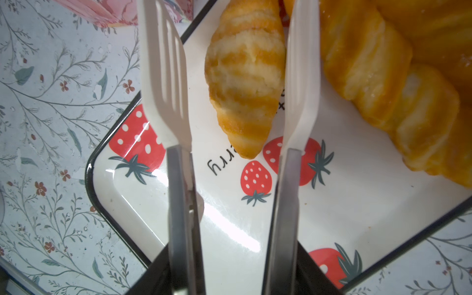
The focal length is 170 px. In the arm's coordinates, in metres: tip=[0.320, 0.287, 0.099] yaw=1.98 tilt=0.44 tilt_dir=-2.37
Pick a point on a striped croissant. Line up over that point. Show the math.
Striped croissant: pixel (245, 76)
Where the gripper would land: (247, 192)
Offset right in the image ~ 0.003 m
Offset up in the image ~ 0.094 m
Image right, in the arm's axes = (cos(yaw), sin(yaw)) = (cos(1.98), sin(1.98)) = (-0.398, 0.917)
Image up, in the arm's axes = (-sin(yaw), cos(yaw)) = (-0.917, -0.398)
Move = offset right * image right + offset up * image up = 0.003 * (-0.398, 0.917) + 0.094 * (-0.917, -0.398) = (-0.087, -0.035) m
Goal = tip + move = (0.320, 0.287) + (-0.087, -0.035) = (0.233, 0.252) m
Length of the move = sqrt((-0.087)**2 + (-0.035)**2) = 0.094 m
Lined up before the move (within 0.02 m)? 0.094 >= 0.02, so no
